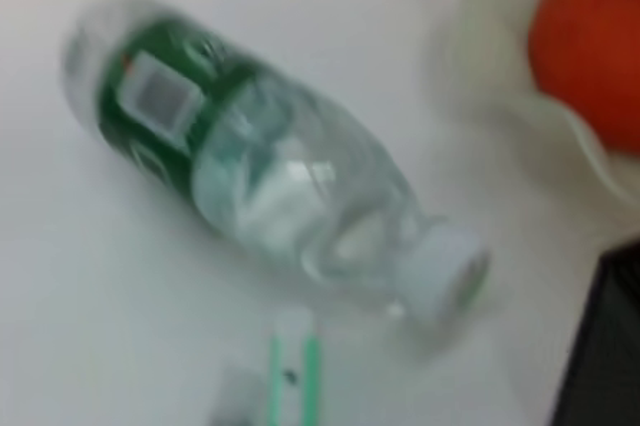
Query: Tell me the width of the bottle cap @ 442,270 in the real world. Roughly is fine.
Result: roughly 3 cm
